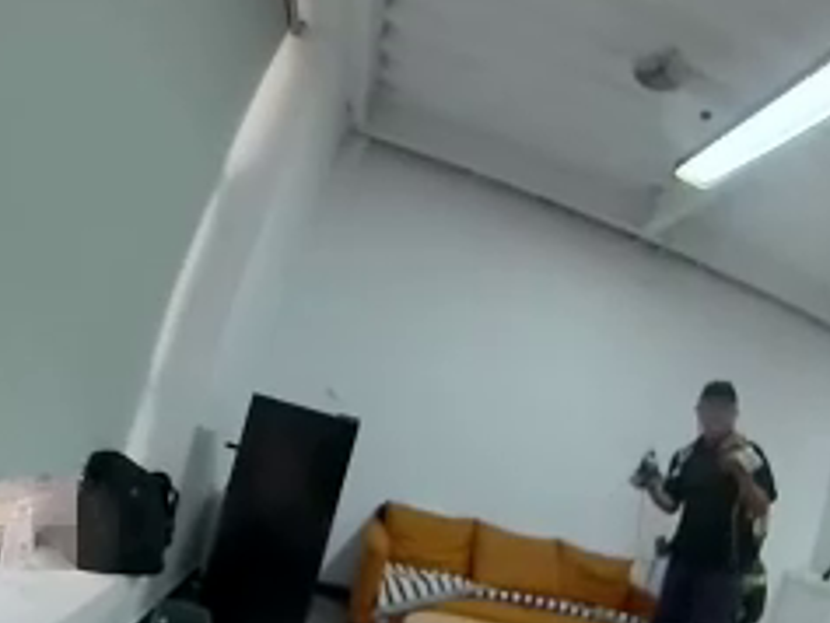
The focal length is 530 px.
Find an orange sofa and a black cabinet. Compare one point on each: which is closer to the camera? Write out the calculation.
Orange sofa: pixel (506, 572), depth ~ 272.3 cm
Black cabinet: pixel (281, 530), depth ~ 178.4 cm
Depths: 178.4 < 272.3
Closer to the camera: black cabinet
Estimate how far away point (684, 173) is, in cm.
224.2
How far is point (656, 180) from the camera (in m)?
2.94
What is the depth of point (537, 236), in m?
3.18
